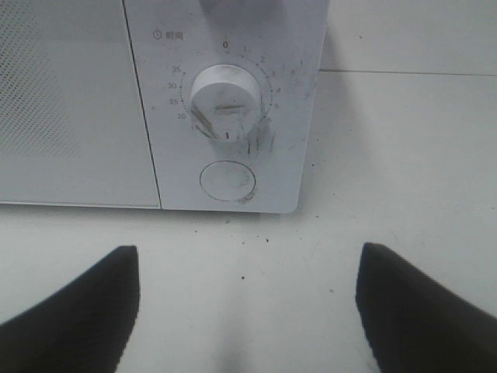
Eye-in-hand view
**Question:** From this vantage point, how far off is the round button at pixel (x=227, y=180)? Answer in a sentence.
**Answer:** From the viewpoint of this photo, the round button at pixel (x=227, y=180) is 9.7 inches away.

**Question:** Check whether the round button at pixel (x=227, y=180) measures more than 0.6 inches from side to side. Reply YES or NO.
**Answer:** YES

